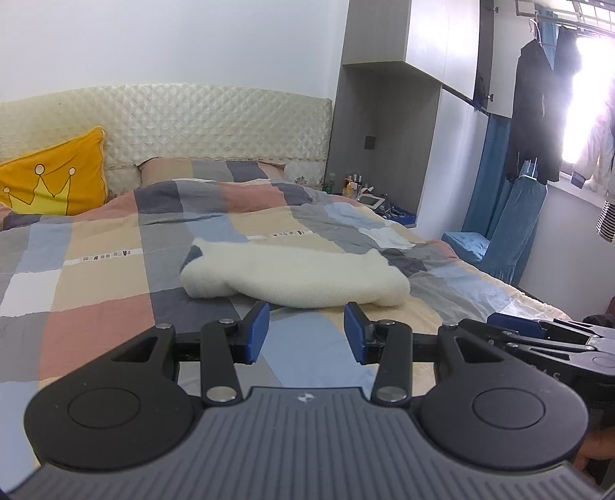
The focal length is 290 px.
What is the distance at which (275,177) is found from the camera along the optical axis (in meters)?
1.375

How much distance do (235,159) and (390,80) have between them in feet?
3.568

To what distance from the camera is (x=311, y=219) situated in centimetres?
112.2

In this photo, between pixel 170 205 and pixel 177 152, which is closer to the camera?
pixel 170 205

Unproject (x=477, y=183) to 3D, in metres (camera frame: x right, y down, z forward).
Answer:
(1.277, -0.428, 1.900)

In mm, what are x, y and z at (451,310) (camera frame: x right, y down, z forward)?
(348, 171, 635)

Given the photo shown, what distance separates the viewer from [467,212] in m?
1.976

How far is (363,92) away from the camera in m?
1.598

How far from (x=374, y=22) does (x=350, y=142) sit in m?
0.770

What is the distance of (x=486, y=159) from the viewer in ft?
5.975

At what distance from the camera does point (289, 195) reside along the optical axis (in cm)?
120.9

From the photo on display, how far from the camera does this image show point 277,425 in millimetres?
51

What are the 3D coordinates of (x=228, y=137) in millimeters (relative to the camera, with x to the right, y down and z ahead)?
(-386, -498, 1306)

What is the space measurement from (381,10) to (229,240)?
54.79 inches

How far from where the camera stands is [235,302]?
0.585m

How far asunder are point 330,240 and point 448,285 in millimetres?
414

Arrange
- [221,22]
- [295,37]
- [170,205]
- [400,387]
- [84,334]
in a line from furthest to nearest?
[295,37], [221,22], [170,205], [84,334], [400,387]

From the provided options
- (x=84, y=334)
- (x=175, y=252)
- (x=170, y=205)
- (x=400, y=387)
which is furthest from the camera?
(x=170, y=205)

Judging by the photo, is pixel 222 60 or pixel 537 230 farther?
pixel 537 230

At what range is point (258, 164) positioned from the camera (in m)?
1.395

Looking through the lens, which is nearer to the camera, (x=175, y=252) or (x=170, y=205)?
(x=175, y=252)

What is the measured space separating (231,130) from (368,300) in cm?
109.0

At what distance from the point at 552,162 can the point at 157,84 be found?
6.480ft
